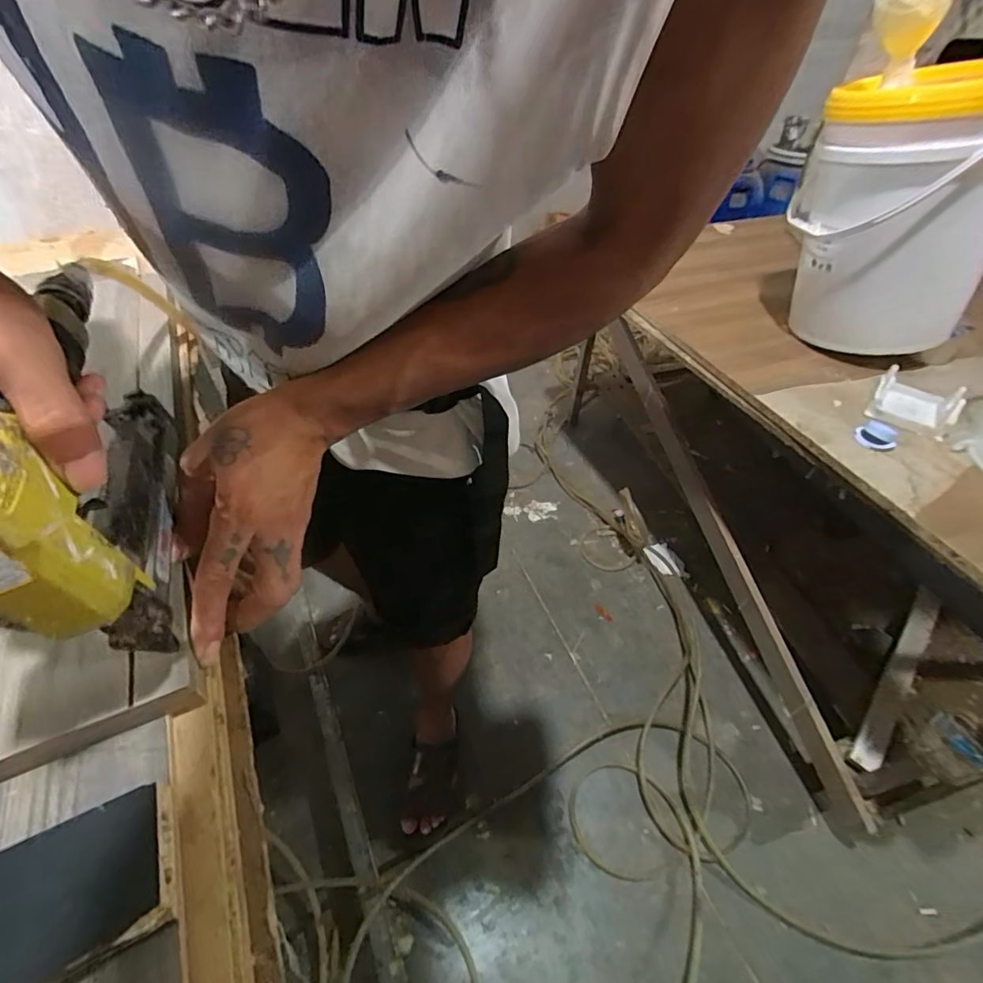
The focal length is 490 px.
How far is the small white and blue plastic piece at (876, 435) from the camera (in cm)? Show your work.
Edge pixels: (854, 435), (898, 435)
True size ≈ 6.4 cm
Apparent size = 898 − 854 = 44 px
Distance = focal length × true size / apparent size = 490 × 6.4 / 44 = 71.3 cm
